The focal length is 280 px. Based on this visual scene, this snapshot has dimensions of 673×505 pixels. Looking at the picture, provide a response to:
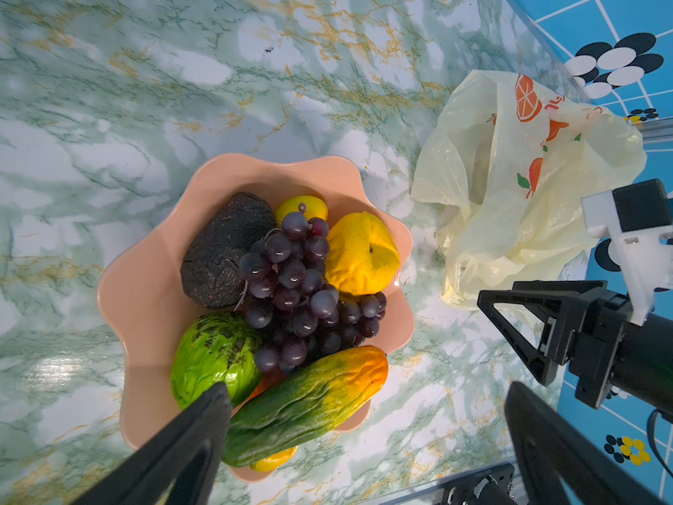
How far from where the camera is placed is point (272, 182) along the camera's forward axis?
240mm

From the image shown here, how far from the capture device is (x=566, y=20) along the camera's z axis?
0.42 m

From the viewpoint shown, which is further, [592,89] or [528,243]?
[592,89]

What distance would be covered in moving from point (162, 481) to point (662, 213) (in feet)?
0.92

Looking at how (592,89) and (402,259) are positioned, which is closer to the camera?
(402,259)

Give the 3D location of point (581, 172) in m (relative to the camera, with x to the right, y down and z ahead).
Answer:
(0.340, -0.103, 0.351)

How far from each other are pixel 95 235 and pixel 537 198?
1.665ft

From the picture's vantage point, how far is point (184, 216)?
0.21 metres

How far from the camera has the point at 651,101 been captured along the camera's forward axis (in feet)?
1.68

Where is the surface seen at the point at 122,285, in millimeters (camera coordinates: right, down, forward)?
(-131, 18, 192)

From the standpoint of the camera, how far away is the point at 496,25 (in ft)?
1.25

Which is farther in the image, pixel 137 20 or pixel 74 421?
pixel 74 421

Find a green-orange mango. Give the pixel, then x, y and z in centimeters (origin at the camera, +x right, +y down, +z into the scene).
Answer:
[308, 402], at (-1.8, 9.6, 20.4)

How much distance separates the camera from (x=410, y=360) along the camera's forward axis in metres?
0.40

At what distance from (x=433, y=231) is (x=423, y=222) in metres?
0.02

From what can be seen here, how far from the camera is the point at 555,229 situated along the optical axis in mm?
384

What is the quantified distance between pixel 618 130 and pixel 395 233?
393 mm

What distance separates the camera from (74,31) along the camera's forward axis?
0.684ft
